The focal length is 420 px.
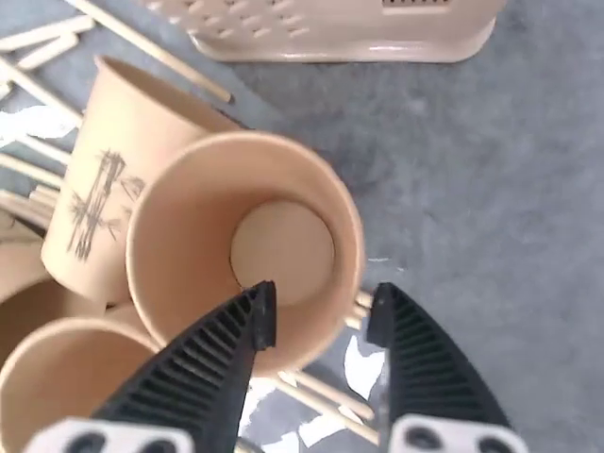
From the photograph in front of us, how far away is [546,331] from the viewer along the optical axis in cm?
20.8

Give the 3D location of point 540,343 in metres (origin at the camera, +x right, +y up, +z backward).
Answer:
(0.112, -0.057, -0.209)

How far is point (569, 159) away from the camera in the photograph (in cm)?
19.8

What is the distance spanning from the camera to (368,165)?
21.2 centimetres

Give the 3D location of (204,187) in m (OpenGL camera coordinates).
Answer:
(-0.042, 0.015, -0.164)

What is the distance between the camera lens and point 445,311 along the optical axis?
215mm

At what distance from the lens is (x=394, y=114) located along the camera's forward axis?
208 millimetres

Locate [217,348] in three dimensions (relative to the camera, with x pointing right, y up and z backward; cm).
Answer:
(-2.3, -2.9, -10.2)

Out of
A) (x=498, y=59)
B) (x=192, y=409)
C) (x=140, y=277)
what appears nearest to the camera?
(x=192, y=409)

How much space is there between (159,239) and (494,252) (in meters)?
0.154

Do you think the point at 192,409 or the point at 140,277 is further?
the point at 140,277

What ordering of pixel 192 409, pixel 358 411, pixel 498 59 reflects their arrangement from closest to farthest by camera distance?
pixel 192 409, pixel 498 59, pixel 358 411

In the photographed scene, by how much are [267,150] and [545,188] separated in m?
0.138

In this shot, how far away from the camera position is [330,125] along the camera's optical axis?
0.213 meters

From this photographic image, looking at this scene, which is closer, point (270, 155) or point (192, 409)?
point (192, 409)

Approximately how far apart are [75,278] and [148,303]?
0.055m

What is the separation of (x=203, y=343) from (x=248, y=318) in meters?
0.017

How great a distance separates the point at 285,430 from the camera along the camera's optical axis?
236mm

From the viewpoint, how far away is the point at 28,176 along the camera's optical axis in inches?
9.65

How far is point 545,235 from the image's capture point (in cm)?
20.4

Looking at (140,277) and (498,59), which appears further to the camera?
(498,59)

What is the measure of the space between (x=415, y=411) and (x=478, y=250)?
0.466ft
